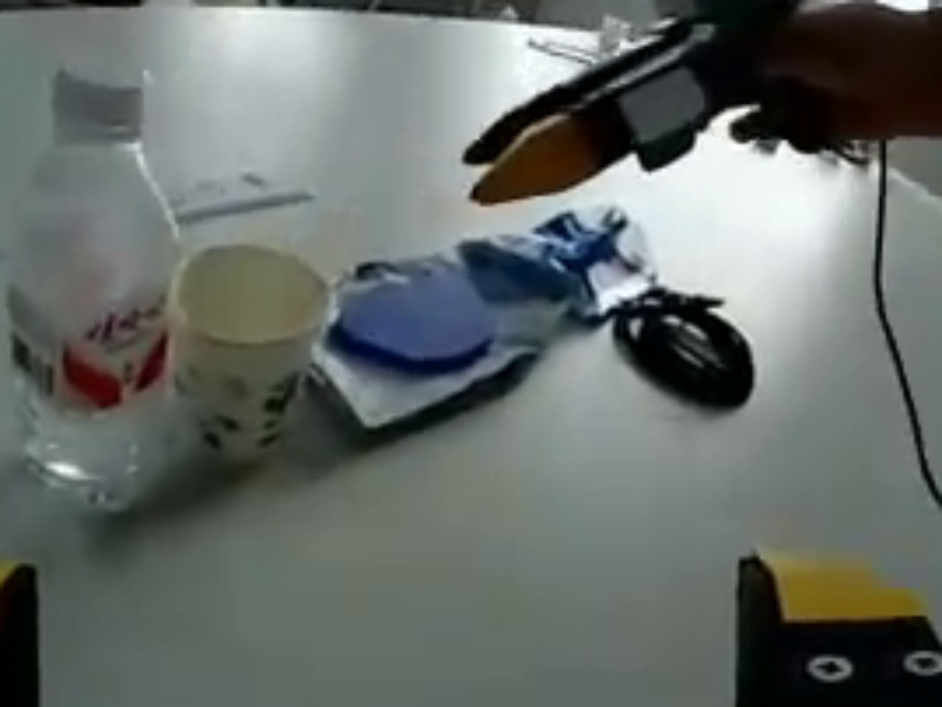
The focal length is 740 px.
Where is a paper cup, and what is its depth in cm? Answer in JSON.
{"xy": [246, 348], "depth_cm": 28.1}
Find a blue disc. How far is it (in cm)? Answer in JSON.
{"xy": [418, 323], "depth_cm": 44.2}
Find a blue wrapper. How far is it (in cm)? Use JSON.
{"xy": [572, 253], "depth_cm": 54.1}
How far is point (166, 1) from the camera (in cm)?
190.4
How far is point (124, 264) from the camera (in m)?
0.229
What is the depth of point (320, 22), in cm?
119.6
